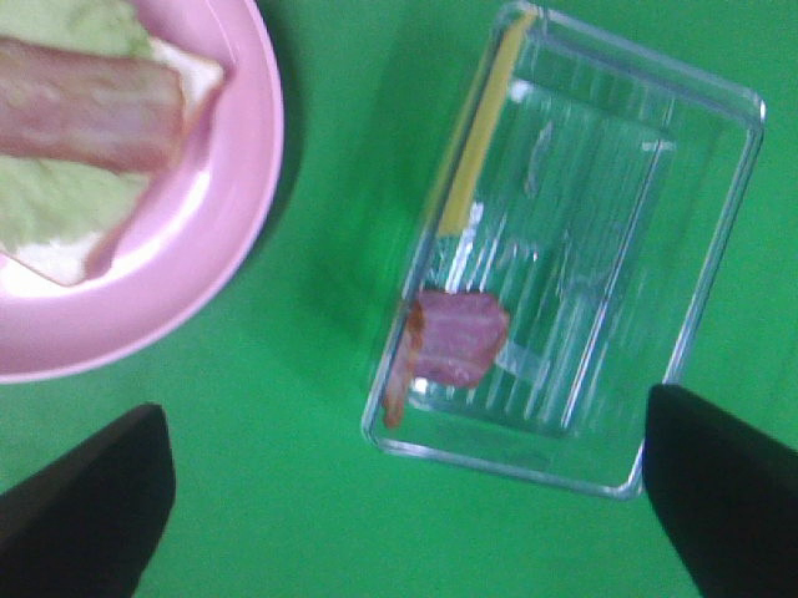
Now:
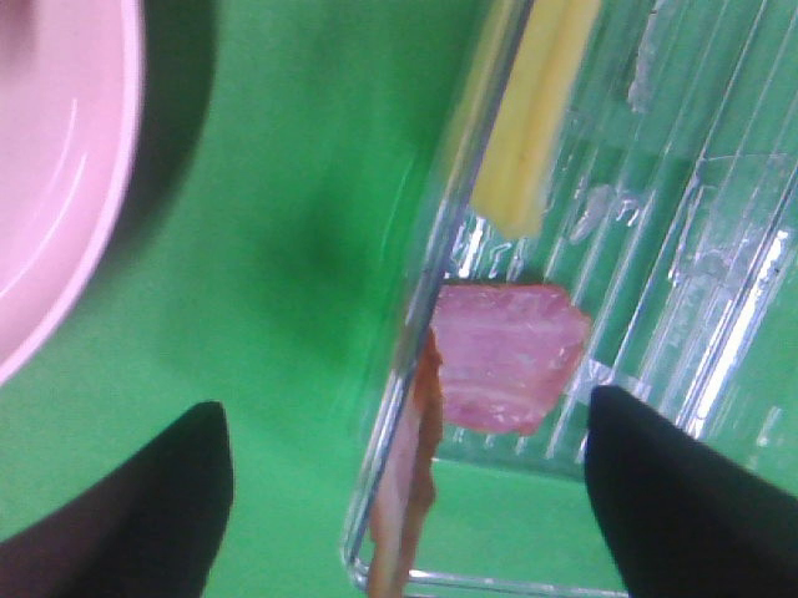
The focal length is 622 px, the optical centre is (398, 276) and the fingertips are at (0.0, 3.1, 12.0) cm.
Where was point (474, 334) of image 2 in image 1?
[440, 322]
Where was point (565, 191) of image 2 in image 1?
[492, 238]
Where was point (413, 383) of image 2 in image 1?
[408, 321]
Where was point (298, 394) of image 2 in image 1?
[330, 357]
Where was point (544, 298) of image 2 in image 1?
[481, 300]
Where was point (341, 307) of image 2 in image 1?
[359, 303]
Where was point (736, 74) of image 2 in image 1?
[585, 178]
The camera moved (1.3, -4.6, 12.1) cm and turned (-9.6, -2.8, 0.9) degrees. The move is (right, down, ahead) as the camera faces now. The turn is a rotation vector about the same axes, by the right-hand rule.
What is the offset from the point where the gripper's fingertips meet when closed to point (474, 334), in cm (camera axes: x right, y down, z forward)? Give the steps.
Same point in image 1: (440, 322)
Lens distortion: small
Without the rotation = (440, 322) rotated by (9.6, 2.8, -0.9) degrees = (471, 217)
Parallax in y = 217 - 334 = -117 px
Pixels from centre = 217 - 276 = -59 px
Depth = (focal length · move down - pixels from centre · move ahead) / parallax = (622 · (-4.6) - (-59) · 12.1) / (-117) = (-2861.2 - (-713.9)) / (-117) = -2147.3 / (-117) = 18.4 cm
Right of the camera = (x - centre x) · depth / focal length = (474 - 398) · 18.4 / 622 = 2.2 cm
Down from the camera = (y - centre y) · depth / focal length = (334 - 276) · 18.4 / 622 = 1.7 cm
Offset = (right, down, depth) - fingertips = (2.2, 1.7, 18.4) - (0.0, 3.1, 12.0) = (2.2, -1.4, 6.4) cm
Is that point where the fingertips would close? no
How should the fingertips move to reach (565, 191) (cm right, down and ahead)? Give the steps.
Same point in image 1: (492, 238)
Lens distortion: small
Without the rotation = (492, 238) rotated by (9.6, 2.8, -0.9) degrees = (525, 129)
Parallax in y = 129 - 191 = -62 px
Pixels from centre = 129 - 276 = -147 px
Depth = (focal length · move down - pixels from centre · move ahead) / parallax = (622 · (-4.6) - (-147) · 12.1) / (-62) = (-2861.2 - (-1778.7)) / (-62) = -1082.5 / (-62) = 17.5 cm
Right of the camera = (x - centre x) · depth / focal length = (565 - 398) · 17.5 / 622 = 4.7 cm
Down from the camera = (y - centre y) · depth / focal length = (191 - 276) · 17.5 / 622 = -2.4 cm
Offset = (right, down, depth) - fingertips = (4.7, -2.4, 17.5) - (0.0, 3.1, 12.0) = (4.7, -5.5, 5.5) cm
Is that point where the fingertips would close? no
